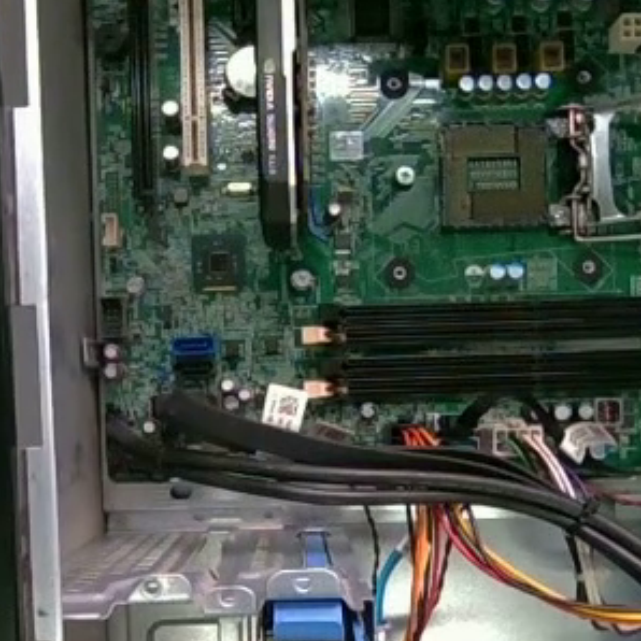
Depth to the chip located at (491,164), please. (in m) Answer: 0.334 meters
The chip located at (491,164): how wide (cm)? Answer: 4.0 centimeters
